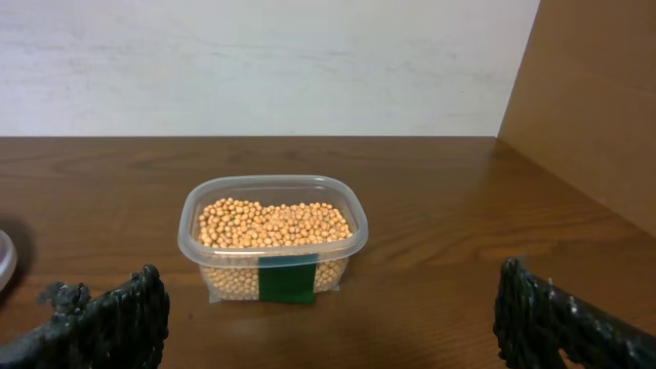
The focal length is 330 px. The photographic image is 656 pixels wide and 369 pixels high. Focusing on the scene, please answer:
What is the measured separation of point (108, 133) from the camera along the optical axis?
1.798 ft

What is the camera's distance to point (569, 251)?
385mm

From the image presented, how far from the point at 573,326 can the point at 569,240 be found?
0.43 metres

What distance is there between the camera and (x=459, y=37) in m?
0.61

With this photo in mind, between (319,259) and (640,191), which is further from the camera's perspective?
(640,191)

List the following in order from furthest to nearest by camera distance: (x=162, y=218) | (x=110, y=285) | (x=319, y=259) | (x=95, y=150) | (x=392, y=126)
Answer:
(x=392, y=126) > (x=95, y=150) > (x=162, y=218) > (x=110, y=285) > (x=319, y=259)

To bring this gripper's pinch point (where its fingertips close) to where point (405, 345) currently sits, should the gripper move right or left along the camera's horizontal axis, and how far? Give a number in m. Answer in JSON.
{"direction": "right", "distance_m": 0.065}

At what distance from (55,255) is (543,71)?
0.78 meters

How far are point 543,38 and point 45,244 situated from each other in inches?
32.05

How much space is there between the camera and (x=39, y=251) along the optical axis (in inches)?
12.87

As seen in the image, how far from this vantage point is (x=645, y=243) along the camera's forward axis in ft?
1.35

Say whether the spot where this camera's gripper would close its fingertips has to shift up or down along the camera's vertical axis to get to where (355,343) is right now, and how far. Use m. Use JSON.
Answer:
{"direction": "down", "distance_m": 0.094}

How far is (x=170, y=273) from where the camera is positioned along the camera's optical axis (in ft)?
1.03

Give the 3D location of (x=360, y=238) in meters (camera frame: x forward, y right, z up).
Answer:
(0.269, 0.029, -0.045)

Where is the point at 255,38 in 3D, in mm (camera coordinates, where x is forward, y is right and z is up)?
(535, -112, 233)

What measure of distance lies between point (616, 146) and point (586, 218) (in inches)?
5.31

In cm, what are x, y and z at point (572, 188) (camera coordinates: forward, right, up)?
(54.2, 40.7, -0.9)

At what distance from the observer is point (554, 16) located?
588 mm

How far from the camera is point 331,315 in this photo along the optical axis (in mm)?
288

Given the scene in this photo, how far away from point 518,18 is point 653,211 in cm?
39.7

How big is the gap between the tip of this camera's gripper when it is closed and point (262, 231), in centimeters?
20.4

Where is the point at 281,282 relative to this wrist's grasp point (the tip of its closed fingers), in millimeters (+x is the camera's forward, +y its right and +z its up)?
(178, -36, -47)

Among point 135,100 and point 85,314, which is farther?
point 135,100

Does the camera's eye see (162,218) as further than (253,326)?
Yes

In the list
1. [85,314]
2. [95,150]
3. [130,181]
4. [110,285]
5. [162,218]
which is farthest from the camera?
[95,150]

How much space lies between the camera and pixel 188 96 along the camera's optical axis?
21.72 inches

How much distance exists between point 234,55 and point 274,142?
0.16 m
